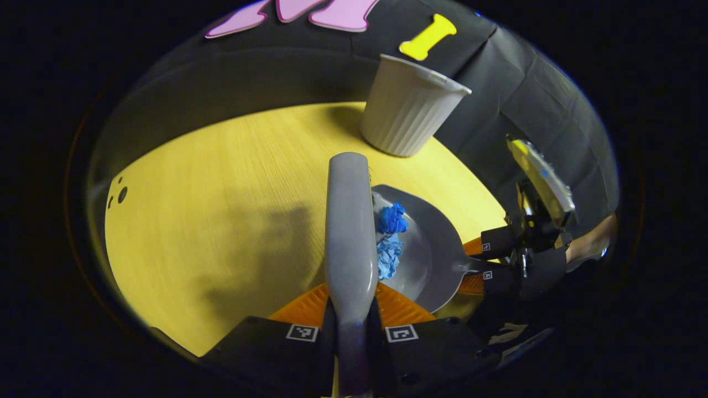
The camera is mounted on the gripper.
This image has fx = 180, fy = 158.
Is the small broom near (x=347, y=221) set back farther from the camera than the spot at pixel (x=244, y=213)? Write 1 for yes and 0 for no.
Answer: 0
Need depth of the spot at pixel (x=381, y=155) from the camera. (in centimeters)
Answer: Estimated at 38.0 centimeters.
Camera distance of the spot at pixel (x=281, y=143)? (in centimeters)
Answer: About 32.7 centimeters from the camera.
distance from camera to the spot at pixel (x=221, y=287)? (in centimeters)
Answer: That's 16.1 centimeters.
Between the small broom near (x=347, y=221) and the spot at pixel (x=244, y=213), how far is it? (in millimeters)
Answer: About 196 millimeters apart.
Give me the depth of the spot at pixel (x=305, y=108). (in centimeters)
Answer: It's roughly 42.7 centimeters from the lens.
